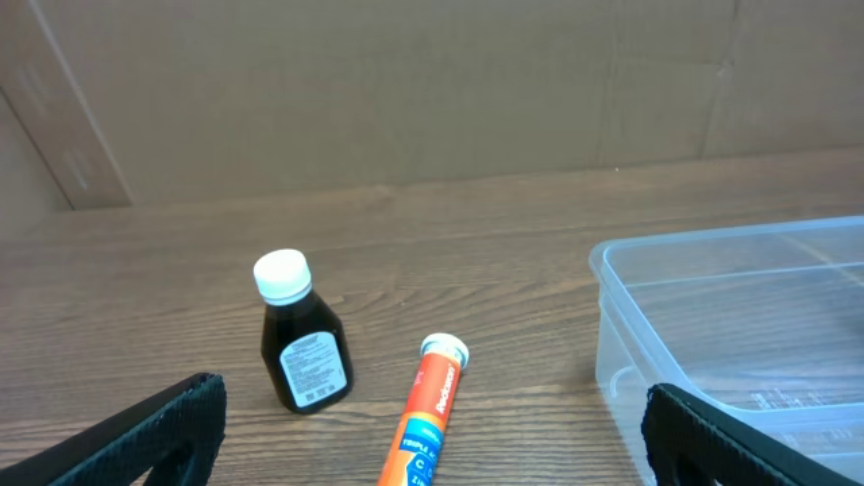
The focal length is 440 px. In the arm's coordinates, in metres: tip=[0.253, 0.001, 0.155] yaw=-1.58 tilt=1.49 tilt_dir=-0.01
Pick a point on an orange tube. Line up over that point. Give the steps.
Orange tube: pixel (419, 440)
Going straight down, the gripper lands: below the picture
Gap right in the picture: about -0.017 m
Gap up in the picture: about 0.086 m
Picture right, in the arm's axes = (cos(yaw), sin(yaw)) = (cos(-1.58), sin(-1.58)) = (-0.009, -1.000)
Picture up, in the arm's axes = (-sin(yaw), cos(yaw)) = (1.000, -0.009)
Move = gap right * picture right + gap up * picture up = -0.017 * (-0.009, -1.000) + 0.086 * (1.000, -0.009) = (0.086, 0.016) m
Target = tip + move = (0.253, 0.001) + (0.086, 0.016) = (0.339, 0.017) m
Distance to move = sqrt(0.086^2 + 0.016^2) = 0.087 m
Lined up before moving (within 0.02 m)? 0.087 >= 0.02, so no
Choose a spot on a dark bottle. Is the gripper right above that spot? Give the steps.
Dark bottle: pixel (304, 344)
Going straight down, the gripper lands: below the picture
Gap right in the picture: about -0.085 m
Gap up in the picture: about 0.133 m
Picture right, in the arm's axes = (cos(yaw), sin(yaw)) = (cos(-1.58), sin(-1.58)) = (-0.009, -1.000)
Picture up, in the arm's axes = (-sin(yaw), cos(yaw)) = (1.000, -0.009)
Move = gap right * picture right + gap up * picture up = -0.085 * (-0.009, -1.000) + 0.133 * (1.000, -0.009) = (0.134, 0.084) m
Target = tip + move = (0.253, 0.001) + (0.134, 0.084) = (0.387, 0.085) m
Distance to move = sqrt(0.134^2 + 0.084^2) = 0.158 m
Lined up (within 0.02 m)? 0.158 >= 0.02, so no
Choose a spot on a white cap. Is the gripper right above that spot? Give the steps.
White cap: pixel (284, 277)
Going straight down, the gripper lands: below the picture
Gap right in the picture: about -0.089 m
Gap up in the picture: about 0.141 m
Picture right, in the arm's axes = (cos(yaw), sin(yaw)) = (cos(-1.58), sin(-1.58)) = (-0.009, -1.000)
Picture up, in the arm's axes = (-sin(yaw), cos(yaw)) = (1.000, -0.009)
Move = gap right * picture right + gap up * picture up = -0.089 * (-0.009, -1.000) + 0.141 * (1.000, -0.009) = (0.142, 0.088) m
Target = tip + move = (0.253, 0.001) + (0.142, 0.088) = (0.395, 0.089) m
Distance to move = sqrt(0.142^2 + 0.088^2) = 0.167 m
Lined up (within 0.02 m)? 0.167 >= 0.02, so no
